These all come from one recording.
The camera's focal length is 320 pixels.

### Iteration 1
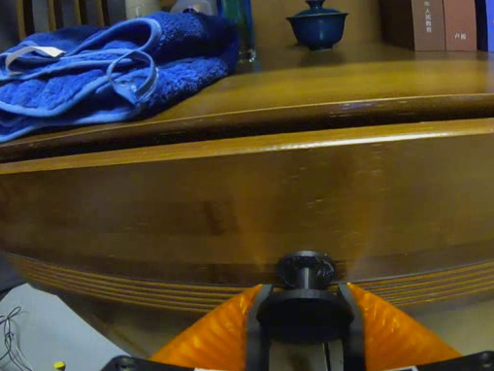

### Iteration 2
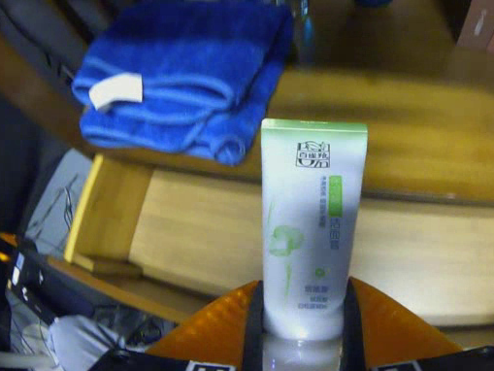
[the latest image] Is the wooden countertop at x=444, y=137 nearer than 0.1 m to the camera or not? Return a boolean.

false

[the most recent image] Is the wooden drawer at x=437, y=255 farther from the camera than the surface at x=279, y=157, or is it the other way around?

the wooden drawer at x=437, y=255

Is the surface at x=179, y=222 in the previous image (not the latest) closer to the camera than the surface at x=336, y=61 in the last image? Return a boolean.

true

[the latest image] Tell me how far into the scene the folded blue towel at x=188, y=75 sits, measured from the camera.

approximately 0.231 m

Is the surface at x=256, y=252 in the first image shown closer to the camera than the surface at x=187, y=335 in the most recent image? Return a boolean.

false

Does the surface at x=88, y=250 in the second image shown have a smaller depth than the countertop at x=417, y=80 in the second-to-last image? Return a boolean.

false

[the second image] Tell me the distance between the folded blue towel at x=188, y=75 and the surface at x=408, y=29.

approximately 0.239 m

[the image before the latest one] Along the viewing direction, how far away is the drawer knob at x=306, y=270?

approximately 0.128 m

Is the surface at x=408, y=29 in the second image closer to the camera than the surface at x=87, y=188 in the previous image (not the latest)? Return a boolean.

false

